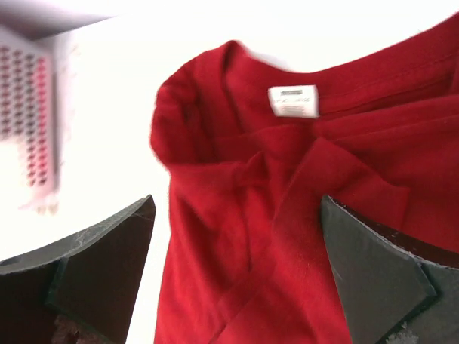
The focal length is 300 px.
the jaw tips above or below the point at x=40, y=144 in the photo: Below.
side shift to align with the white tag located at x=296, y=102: Right by 3.6 centimetres.
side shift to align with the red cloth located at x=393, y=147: Right by 8.0 centimetres.
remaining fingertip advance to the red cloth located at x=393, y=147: 2.1 centimetres.
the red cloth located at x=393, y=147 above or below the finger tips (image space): Above.
